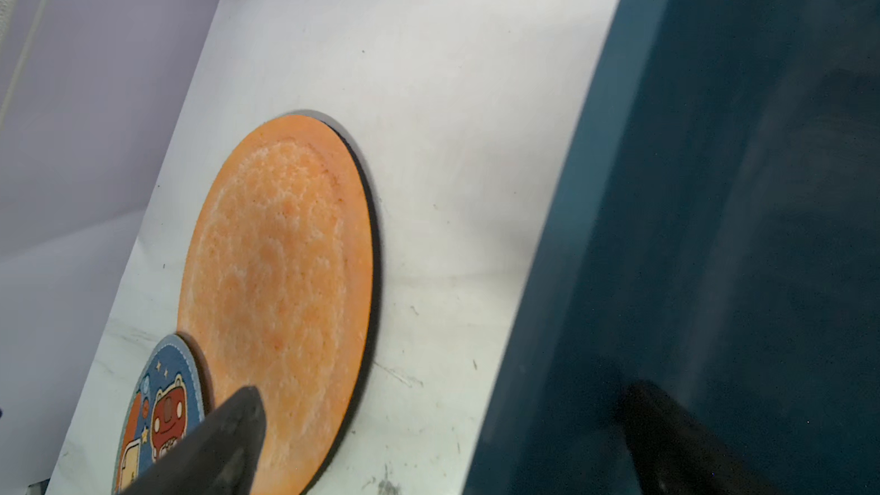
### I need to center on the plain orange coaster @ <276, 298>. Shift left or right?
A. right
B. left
B

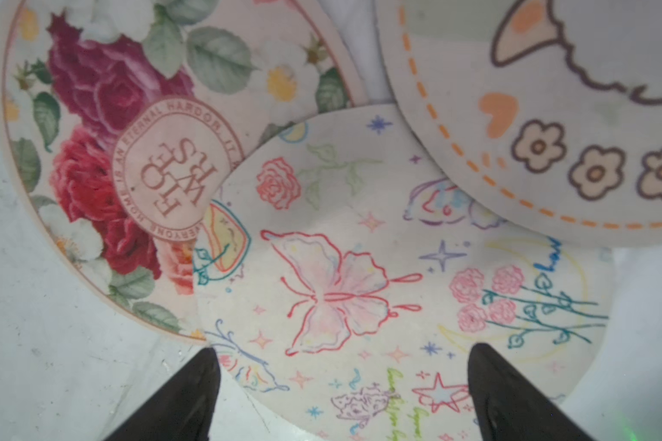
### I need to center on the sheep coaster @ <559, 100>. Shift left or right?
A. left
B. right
B

